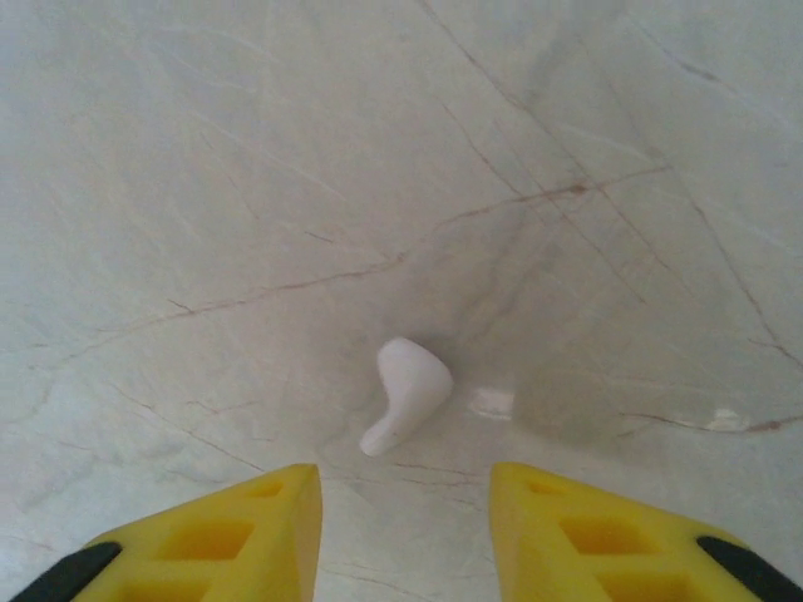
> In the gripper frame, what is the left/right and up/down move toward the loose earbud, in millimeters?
0mm right, 8mm up
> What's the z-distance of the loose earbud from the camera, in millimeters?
107mm
